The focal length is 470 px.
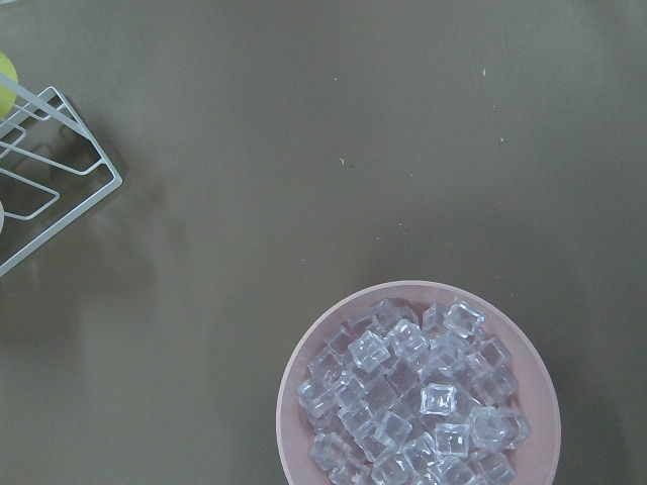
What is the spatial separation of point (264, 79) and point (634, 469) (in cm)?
49.5

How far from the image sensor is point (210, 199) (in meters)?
0.47

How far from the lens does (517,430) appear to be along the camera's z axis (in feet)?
1.16

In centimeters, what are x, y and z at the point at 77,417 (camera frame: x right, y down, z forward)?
(-23.5, 16.5, 44.7)

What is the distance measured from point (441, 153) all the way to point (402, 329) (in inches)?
7.21

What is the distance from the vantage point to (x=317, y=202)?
458mm

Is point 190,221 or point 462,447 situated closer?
point 462,447

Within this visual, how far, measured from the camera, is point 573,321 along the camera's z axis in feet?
1.38

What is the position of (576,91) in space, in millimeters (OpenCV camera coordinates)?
(243, -148, 452)

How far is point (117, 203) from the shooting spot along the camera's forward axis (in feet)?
1.56

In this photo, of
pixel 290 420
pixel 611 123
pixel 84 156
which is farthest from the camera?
pixel 84 156

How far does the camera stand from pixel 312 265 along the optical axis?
45.0 cm

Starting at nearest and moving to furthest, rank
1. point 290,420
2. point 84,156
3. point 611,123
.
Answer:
1. point 290,420
2. point 611,123
3. point 84,156

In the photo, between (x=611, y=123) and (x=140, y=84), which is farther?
(x=140, y=84)

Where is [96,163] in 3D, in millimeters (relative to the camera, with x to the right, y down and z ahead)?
(-229, -83, 473)

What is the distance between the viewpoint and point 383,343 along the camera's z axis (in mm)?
372

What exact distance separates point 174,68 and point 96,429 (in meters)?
0.37

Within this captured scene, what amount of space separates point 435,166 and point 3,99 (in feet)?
1.25

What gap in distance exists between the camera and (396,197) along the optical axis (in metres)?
0.45

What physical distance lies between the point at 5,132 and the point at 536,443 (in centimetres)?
57.6

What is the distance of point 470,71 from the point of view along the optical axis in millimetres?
464

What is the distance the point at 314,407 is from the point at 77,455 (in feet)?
0.81
